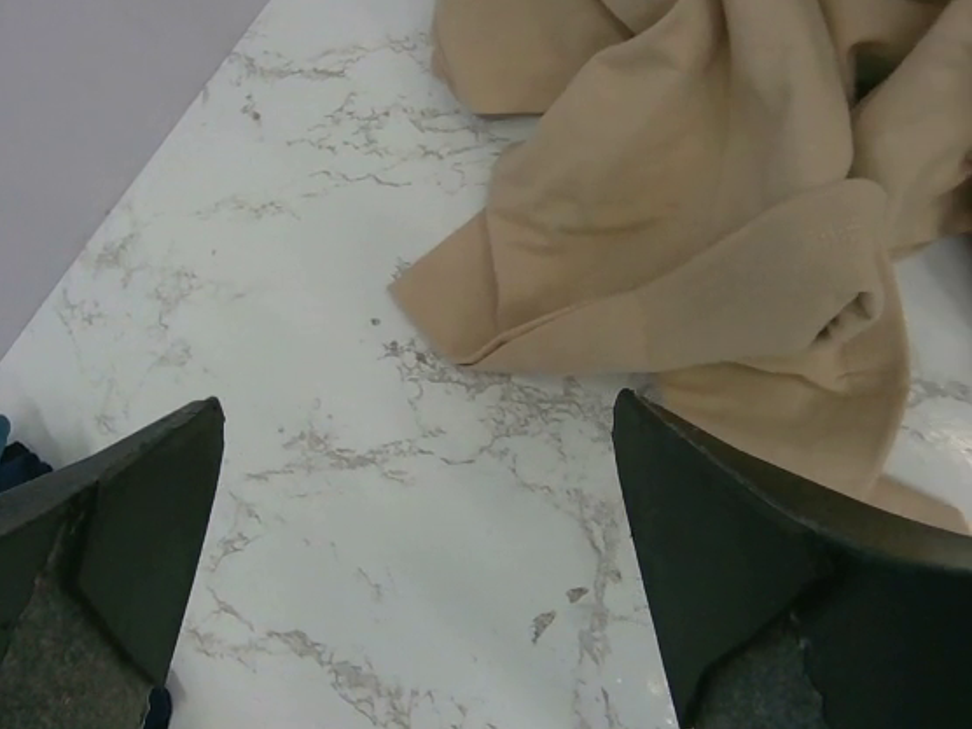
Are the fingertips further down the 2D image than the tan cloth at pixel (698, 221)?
Yes.
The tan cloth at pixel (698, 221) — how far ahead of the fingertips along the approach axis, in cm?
Around 15.0 centimetres to go.
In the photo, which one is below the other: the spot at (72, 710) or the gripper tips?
In the photo, the spot at (72, 710) is below the gripper tips.
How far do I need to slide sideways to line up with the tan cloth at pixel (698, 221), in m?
Maybe 0.125 metres to the right.
